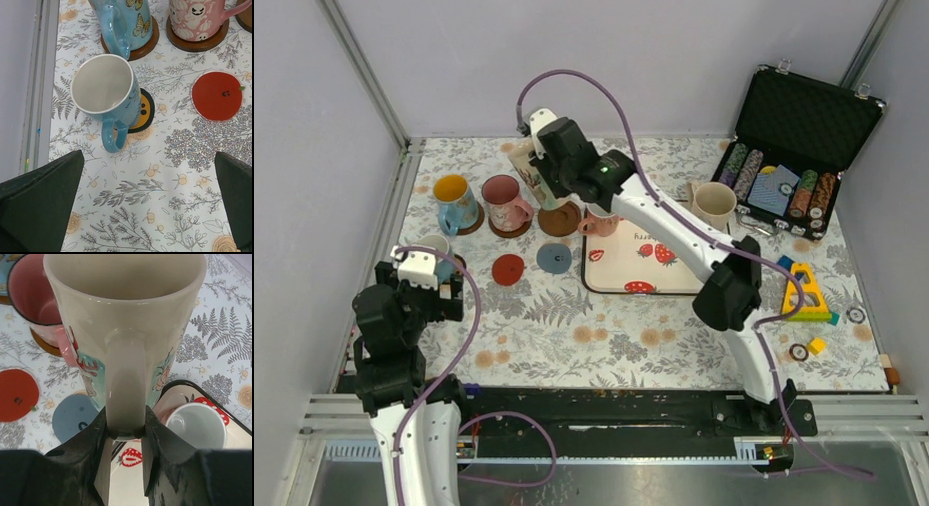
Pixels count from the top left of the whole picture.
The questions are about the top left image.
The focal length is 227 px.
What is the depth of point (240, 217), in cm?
10.8
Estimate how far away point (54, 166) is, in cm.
11.1
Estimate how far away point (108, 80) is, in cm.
31.8
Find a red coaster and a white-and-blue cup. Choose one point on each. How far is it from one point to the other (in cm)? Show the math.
Red coaster: at (217, 95), depth ≈ 35.5 cm
White-and-blue cup: at (106, 97), depth ≈ 34.6 cm
Offset across the image ≈ 17.3 cm
Depth offset = 35.5 - 34.6 = 0.9 cm
Straight-line distance = √(offset across the image² + depth offset²) = √(17.3² + 0.9²) = 17.3 cm
